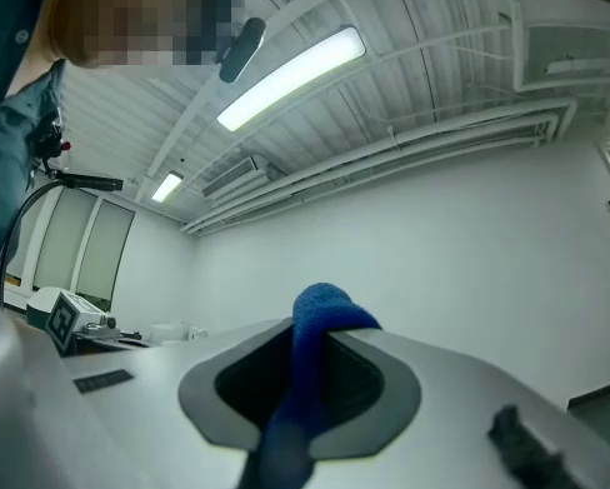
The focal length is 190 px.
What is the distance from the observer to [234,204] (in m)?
2.574

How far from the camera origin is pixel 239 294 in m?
2.702

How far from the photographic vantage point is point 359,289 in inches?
67.37

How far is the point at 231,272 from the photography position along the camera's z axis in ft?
9.751

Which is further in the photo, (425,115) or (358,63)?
(425,115)

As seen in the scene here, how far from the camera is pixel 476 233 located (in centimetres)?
120.7

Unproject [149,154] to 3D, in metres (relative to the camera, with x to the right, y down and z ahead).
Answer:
(-2.167, -1.206, 1.995)

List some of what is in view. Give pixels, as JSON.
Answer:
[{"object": "cloth", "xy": [286, 434]}]

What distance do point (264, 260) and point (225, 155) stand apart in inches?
58.41

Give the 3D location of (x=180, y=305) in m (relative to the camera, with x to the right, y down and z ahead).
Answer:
(-2.664, 1.357, 3.576)

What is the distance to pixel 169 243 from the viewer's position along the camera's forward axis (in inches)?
143.28

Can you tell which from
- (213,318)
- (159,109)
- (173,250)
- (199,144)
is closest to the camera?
(159,109)

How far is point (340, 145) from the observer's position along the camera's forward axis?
1.904 metres

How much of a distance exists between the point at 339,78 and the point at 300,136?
88.3cm

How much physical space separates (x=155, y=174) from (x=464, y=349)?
13.968ft

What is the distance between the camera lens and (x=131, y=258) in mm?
2987

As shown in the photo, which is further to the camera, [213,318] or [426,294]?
[213,318]

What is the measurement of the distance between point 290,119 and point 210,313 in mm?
3231
